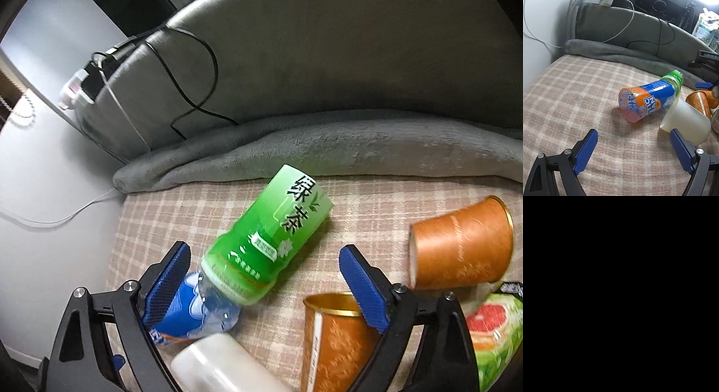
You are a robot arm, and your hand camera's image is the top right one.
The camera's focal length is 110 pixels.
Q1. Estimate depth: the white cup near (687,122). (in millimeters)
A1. I'd say 165 mm.

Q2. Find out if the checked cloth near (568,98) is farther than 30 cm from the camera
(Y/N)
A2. N

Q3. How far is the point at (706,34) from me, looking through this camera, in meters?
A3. Roughly 0.318 m from the viewpoint.

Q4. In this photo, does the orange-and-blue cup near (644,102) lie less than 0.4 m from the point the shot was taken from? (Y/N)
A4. Y

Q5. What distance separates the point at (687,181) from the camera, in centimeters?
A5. 12.2 cm or so.

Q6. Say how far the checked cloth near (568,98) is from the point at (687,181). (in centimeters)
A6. approx 30.0 cm

